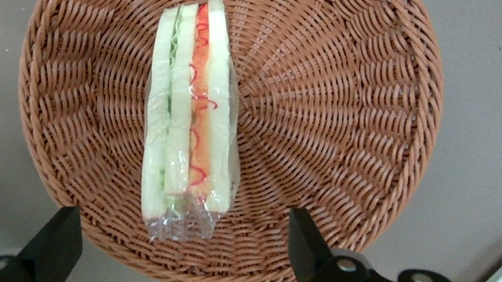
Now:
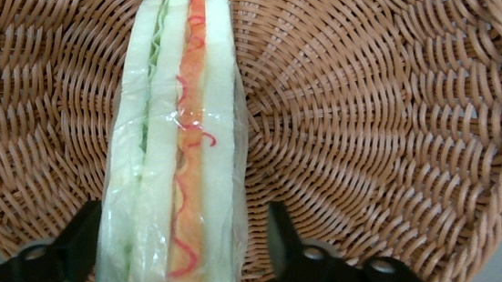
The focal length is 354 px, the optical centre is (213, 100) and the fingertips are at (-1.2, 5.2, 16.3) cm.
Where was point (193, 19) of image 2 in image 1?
[200, 26]
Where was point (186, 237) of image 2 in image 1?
[199, 163]
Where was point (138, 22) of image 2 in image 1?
[161, 28]
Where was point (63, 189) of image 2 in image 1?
[98, 157]
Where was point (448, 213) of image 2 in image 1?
[386, 165]
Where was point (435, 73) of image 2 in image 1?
[375, 63]
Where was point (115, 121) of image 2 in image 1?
[148, 94]
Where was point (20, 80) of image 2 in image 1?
[70, 72]
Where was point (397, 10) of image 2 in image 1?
[347, 18]
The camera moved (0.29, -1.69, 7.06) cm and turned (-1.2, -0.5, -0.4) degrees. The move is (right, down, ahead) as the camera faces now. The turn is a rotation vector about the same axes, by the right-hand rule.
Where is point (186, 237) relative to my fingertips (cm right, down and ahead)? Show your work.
Same point in image 1: (199, 163)
Lens distortion: small
With the camera's turn undone = (199, 163) rotated by (1.2, 0.5, 0.4) degrees = (202, 155)
Parallax in y = 155 - 237 = -82 px
Pixels from centre = 155 - 100 = 55 px
Depth = (focal length * move down - pixels from centre * move ahead) / parallax = (354 * (-1.69) - 55 * 7.06) / (-82) = (-598.26 - 388.3) / (-82) = -986.56 / (-82) = 12.0 cm
Right of the camera = (x - centre x) * depth / focal length = (186 - 213) * 12.0 / 354 = -0.9 cm
Down from the camera = (y - centre y) * depth / focal length = (237 - 100) * 12.0 / 354 = 4.6 cm
Offset = (right, down, depth) - fingertips = (-0.9, 4.6, 12.0) - (-1.2, 5.2, 16.3) = (0.3, -0.6, -4.3) cm
Would closing now pinch that exact spot? maybe
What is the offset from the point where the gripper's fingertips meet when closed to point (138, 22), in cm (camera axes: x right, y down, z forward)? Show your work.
Same point in image 1: (161, 28)
Lens distortion: small
With the camera's turn undone = (161, 28) rotated by (1.2, 0.5, 0.4) degrees = (164, 20)
Parallax in x = 164 - 138 = 26 px
Pixels from centre = 164 - 213 = -49 px
Depth = (focal length * move right - pixels from centre * move ahead) / parallax = (354 * 0.29 - (-49) * 7.06) / 26 = (102.66 - (-345.94)) / 26 = 448.6 / 26 = 17.3 cm
Right of the camera = (x - centre x) * depth / focal length = (138 - 213) * 17.3 / 354 = -3.7 cm
Down from the camera = (y - centre y) * depth / focal length = (22 - 100) * 17.3 / 354 = -3.8 cm
Offset = (right, down, depth) - fingertips = (-3.7, -3.8, 17.3) - (-1.2, 5.2, 16.3) = (-2.5, -9.0, 1.0) cm
Would closing now pinch that exact spot? no
